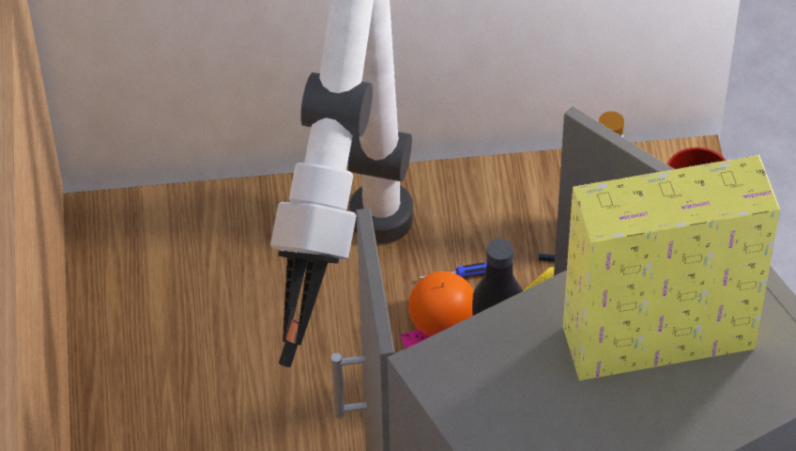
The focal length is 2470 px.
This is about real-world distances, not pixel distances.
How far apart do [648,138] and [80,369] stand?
0.796 m

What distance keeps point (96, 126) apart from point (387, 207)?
37.6cm

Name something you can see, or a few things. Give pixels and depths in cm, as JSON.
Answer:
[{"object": "screwdriver", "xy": [469, 270], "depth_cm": 302.0}, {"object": "battery", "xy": [289, 346], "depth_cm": 265.6}]

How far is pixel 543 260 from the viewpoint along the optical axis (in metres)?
3.042

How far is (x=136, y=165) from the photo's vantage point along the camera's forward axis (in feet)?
10.260

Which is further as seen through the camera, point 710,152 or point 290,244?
point 710,152

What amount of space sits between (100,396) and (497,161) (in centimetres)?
59.6

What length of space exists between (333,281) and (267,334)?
0.111 meters

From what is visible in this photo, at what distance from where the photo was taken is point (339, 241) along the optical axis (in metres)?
2.632

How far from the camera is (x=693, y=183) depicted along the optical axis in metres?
2.171

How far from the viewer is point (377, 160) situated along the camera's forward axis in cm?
295.2

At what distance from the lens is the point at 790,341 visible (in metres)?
2.327

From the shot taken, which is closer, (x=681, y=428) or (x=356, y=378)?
(x=681, y=428)

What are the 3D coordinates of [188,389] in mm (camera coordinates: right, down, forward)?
(-250, 195, 2935)

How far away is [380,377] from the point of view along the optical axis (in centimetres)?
235.9

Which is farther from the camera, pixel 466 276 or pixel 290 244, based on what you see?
pixel 466 276

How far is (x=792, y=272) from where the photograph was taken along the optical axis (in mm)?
4033

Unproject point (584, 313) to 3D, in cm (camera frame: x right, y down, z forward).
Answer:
(16.8, 7.9, 221.9)
